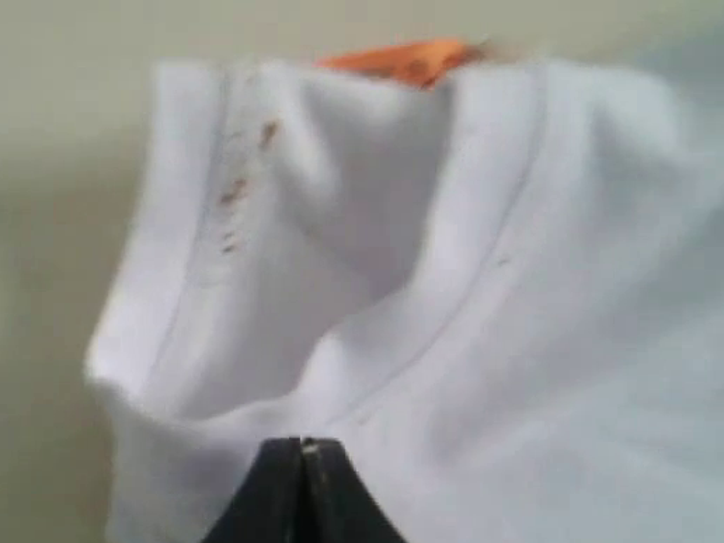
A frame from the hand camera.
Input: Is the orange tag at (406,59) to your left, gripper-wise? Reply YES or NO.
Output: NO
Input: How far is it, along the gripper's heading, from the fingertips to the orange tag at (406,59) in centimetres? Tell me briefly.
Output: Roughly 9.3 centimeters.
Input: Wrist camera view: which way, up or down, to aim the gripper at the orange tag at (406,59)? Tell me briefly.
Output: Up, in the camera frame.
